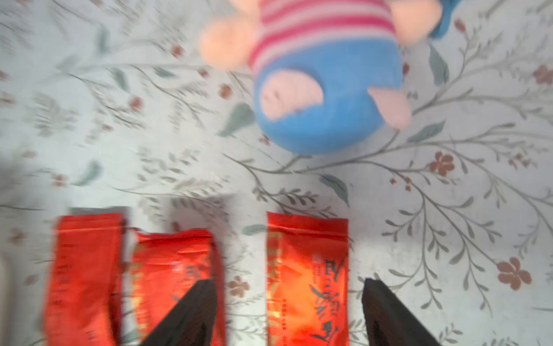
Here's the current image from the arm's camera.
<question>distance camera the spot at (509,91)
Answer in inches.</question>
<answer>6.0 inches</answer>
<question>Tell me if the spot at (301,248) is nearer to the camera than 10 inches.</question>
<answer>yes</answer>
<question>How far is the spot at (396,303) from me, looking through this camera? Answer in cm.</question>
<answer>7.9 centimeters</answer>
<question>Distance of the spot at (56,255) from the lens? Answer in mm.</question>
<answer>189 millimeters</answer>
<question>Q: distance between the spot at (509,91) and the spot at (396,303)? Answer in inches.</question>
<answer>6.7 inches</answer>
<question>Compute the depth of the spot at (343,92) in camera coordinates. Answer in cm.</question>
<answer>10.7 centimeters</answer>
